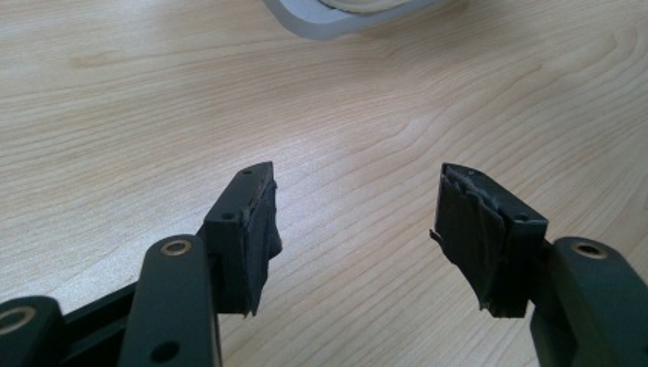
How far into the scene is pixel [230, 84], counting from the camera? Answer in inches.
7 in
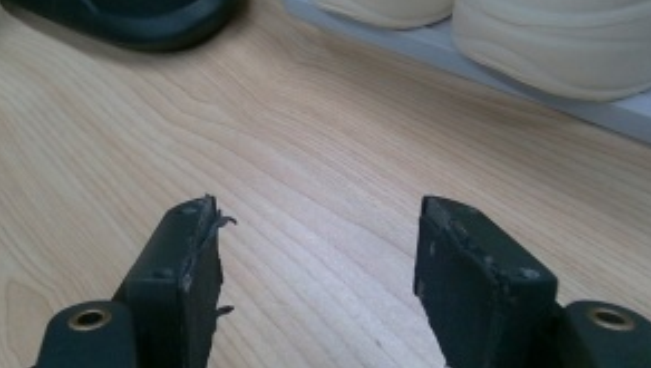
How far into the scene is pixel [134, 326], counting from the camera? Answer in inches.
3 in
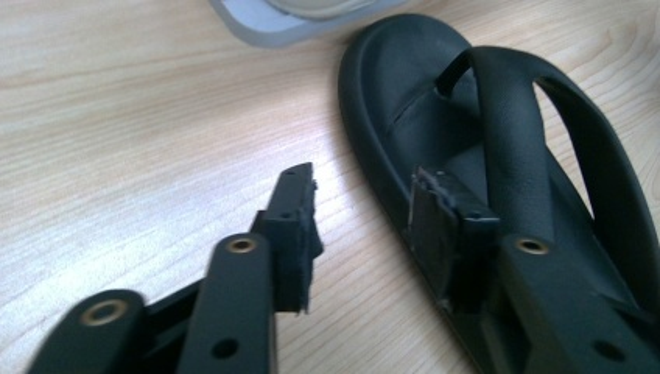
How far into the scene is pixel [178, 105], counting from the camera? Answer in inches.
7 in
